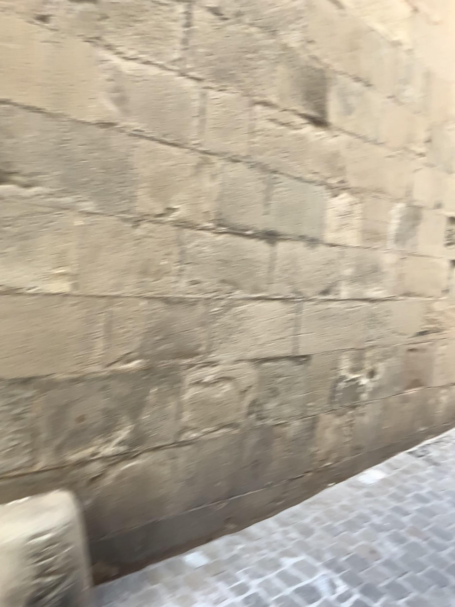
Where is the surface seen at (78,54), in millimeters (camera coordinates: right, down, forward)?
(-517, -850, 1737)

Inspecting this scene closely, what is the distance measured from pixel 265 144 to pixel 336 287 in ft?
3.00

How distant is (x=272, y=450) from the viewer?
102 inches

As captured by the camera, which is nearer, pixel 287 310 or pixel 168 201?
pixel 168 201

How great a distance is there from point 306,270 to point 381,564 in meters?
1.41

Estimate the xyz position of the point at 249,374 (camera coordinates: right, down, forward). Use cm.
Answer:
(10, 35, 241)

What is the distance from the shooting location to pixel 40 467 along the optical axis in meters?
1.83

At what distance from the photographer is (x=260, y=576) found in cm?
215

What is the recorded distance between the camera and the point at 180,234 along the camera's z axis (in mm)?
2076

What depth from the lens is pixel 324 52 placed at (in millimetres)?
2492

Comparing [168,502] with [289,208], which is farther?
[289,208]

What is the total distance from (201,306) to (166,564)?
44.4 inches

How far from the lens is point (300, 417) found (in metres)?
2.72

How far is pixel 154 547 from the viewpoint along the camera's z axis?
2186mm

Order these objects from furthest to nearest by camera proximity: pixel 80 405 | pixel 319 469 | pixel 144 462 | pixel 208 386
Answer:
pixel 319 469 → pixel 208 386 → pixel 144 462 → pixel 80 405

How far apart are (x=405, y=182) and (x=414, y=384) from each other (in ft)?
4.67

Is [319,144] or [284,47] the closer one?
[284,47]

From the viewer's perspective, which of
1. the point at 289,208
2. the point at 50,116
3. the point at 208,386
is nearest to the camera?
the point at 50,116

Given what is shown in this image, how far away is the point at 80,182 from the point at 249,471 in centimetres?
158

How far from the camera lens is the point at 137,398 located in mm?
2049

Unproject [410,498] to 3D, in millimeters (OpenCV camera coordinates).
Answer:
(1004, 1085, 2793)

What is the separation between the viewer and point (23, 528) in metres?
1.65

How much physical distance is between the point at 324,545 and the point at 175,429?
0.94 m
